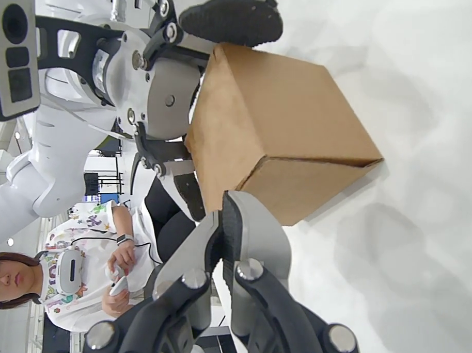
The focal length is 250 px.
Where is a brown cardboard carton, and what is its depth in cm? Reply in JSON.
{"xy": [273, 131], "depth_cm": 11.3}
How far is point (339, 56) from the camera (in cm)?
15.3
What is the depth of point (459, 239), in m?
0.10
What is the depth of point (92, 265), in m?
0.84
